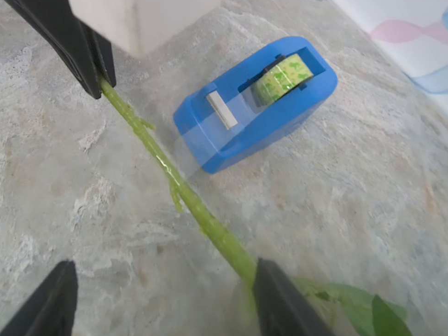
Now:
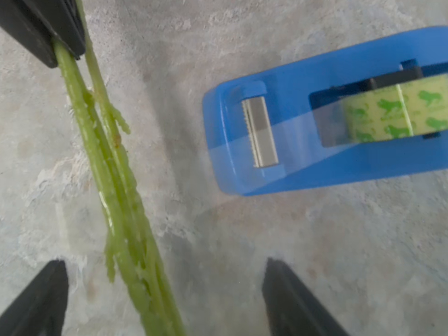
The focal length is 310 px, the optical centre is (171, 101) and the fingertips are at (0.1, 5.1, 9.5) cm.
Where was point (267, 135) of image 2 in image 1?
[225, 109]
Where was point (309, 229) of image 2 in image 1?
[267, 179]
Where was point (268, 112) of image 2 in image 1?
[221, 97]
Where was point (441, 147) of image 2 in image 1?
[309, 93]
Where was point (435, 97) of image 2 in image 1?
[297, 64]
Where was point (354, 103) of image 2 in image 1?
[262, 82]
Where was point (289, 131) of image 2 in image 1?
[234, 105]
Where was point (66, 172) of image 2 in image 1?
[96, 195]
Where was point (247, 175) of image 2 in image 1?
[221, 140]
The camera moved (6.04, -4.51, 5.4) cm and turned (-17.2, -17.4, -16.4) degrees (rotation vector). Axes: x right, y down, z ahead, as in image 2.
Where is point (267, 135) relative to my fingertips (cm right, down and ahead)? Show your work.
In image 1: (225, 109)
Lens distortion: small
With the camera's turn undone = (225, 109) rotated by (17.2, 17.4, 16.4) degrees = (343, 42)
Shift in y = 42 − 135 = -93 px
Pixels from centre = 42 − 101 = -59 px
Depth = (focal length × move down − pixels from centre × move ahead) ÷ shift = (310 × (-4.51) − (-59) × 5.4) ÷ (-93) = (-1398.1 − (-318.6)) ÷ (-93) = -1079.5 ÷ (-93) = 11.6 cm
Right of the camera = (x − centre x) × depth ÷ focal length = (267 − 171) × 11.6 ÷ 310 = 3.6 cm
Down from the camera = (y − centre y) × depth ÷ focal length = (135 − 101) × 11.6 ÷ 310 = 1.3 cm
From the fingertips = (right, down, depth) − fingertips = (3.6, 1.3, 11.6) − (0.1, 5.1, 9.5) = (3.5, -3.8, 2.1) cm
Is that point where the fingertips would close? no
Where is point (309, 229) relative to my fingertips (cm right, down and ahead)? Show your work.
In image 1: (267, 179)
Lens distortion: small
With the camera's turn undone = (267, 179) rotated by (17.2, 17.4, 16.4) degrees = (360, 130)
Shift in y = 130 − 229 = -99 px
Pixels from centre = 130 − 101 = 29 px
Depth = (focal length × move down − pixels from centre × move ahead) ÷ shift = (310 × (-4.51) − 29 × 5.4) ÷ (-99) = (-1398.1 − 156.6) ÷ (-99) = -1554.7 ÷ (-99) = 15.7 cm
Right of the camera ≈ 7.1 cm
Down from the camera ≈ 6.1 cm
From the fingertips = (right, down, depth) − fingertips = (7.1, 6.1, 15.7) − (0.1, 5.1, 9.5) = (7.0, 1.0, 6.2) cm
Is that point where the fingertips would close? no
